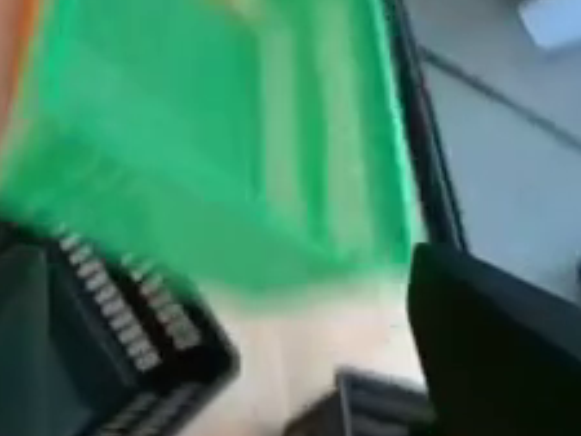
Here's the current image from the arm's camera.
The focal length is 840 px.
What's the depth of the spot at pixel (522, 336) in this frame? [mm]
Somewhere near 86mm.
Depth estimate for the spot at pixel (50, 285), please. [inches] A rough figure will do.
Maybe 14in.
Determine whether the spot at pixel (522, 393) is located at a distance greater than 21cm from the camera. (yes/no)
no
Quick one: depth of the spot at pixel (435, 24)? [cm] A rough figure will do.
Estimated at 281cm.
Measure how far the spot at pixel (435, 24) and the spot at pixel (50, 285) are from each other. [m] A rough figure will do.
Around 2.60m, point to point.
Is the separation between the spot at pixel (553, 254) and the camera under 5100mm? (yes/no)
yes
